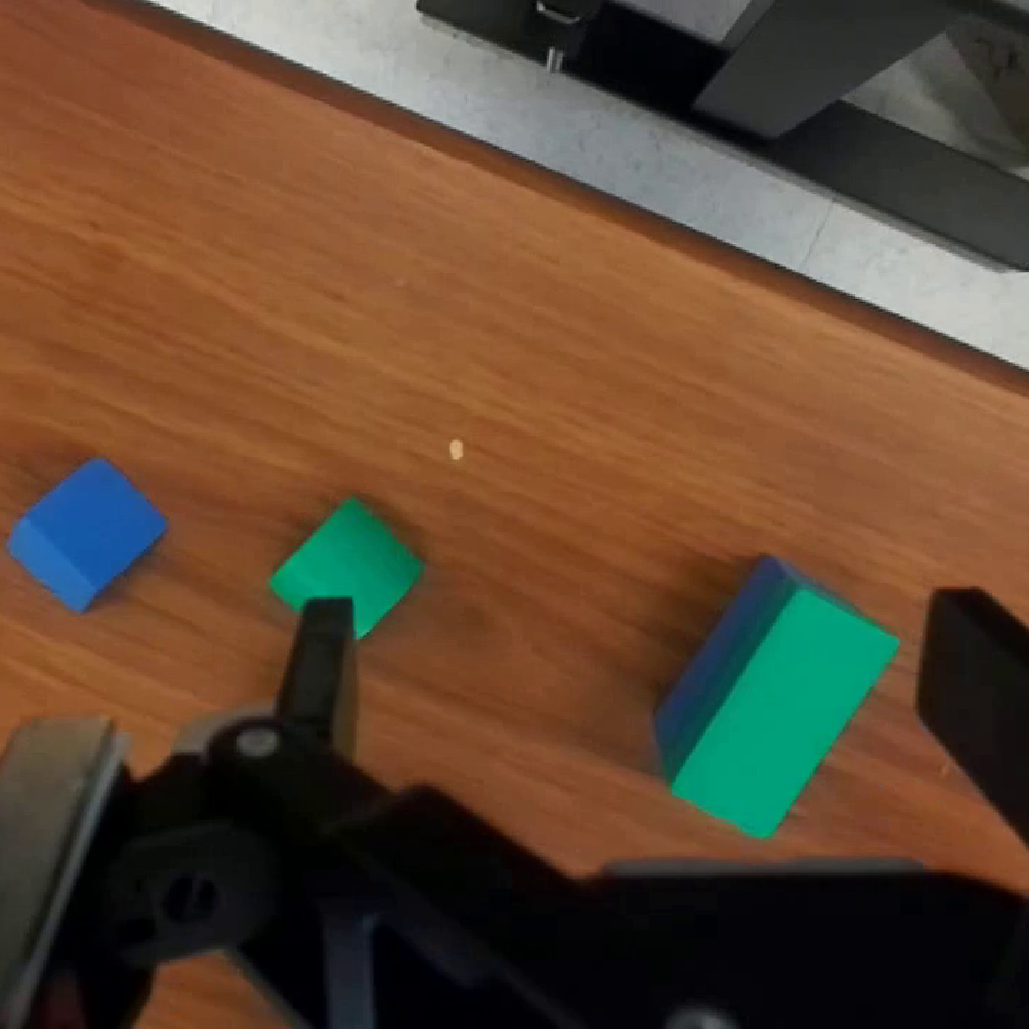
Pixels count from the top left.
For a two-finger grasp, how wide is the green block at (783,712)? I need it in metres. My estimate is 0.046 metres.
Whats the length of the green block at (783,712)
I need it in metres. 0.066 metres.
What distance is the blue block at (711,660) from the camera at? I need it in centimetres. Somewhere near 29.5 centimetres.
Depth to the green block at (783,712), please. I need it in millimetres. It's roughly 271 millimetres from the lens.
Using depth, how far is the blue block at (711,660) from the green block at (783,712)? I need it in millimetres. 30 millimetres or so.
